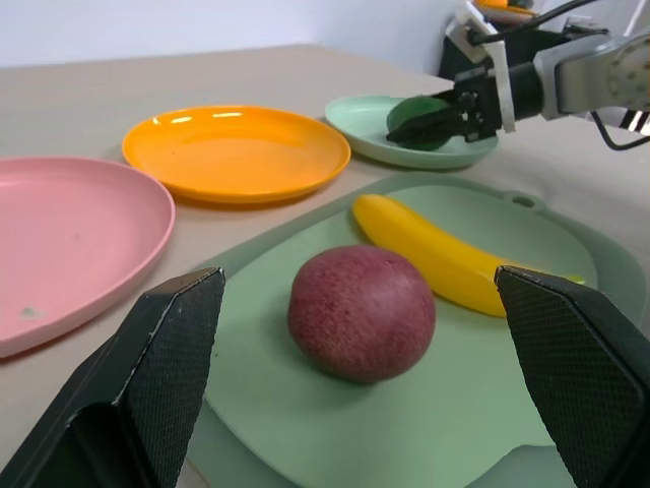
Question: For pixel x=383, y=328 and pixel x=408, y=388, whose distance to the camera is larger?
Answer: pixel x=408, y=388

Question: Give an estimate of the distance between pixel x=408, y=388 and pixel x=190, y=303. Give it in m.
Answer: 0.130 meters

Question: If I'm looking through this camera, how far away is pixel x=471, y=118, in m?
Answer: 0.367 meters

Question: Estimate the true distance between pixel x=562, y=338 and pixel x=265, y=295. Give it in m.
Answer: 0.167 meters

Question: Nearer to camera: pixel x=362, y=211, or pixel x=562, y=338?
Answer: pixel x=562, y=338

